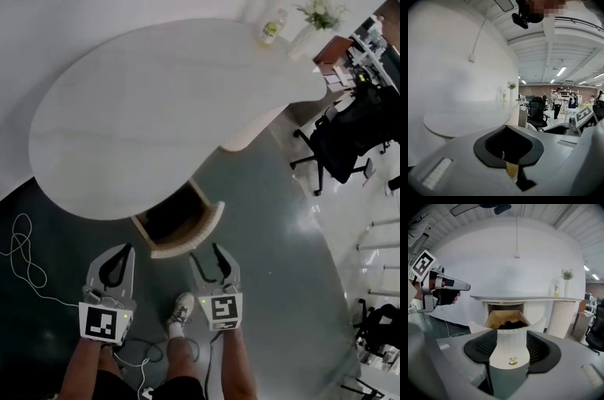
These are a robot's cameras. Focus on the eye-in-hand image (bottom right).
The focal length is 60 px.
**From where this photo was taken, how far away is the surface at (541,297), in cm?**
~29 centimeters

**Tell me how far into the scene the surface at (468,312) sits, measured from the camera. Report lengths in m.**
~0.98 meters

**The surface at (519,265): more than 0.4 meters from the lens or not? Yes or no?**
yes

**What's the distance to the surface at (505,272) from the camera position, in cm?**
~79 centimeters

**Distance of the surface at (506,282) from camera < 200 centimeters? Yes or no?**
yes

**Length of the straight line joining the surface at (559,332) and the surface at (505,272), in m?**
~1.12 meters

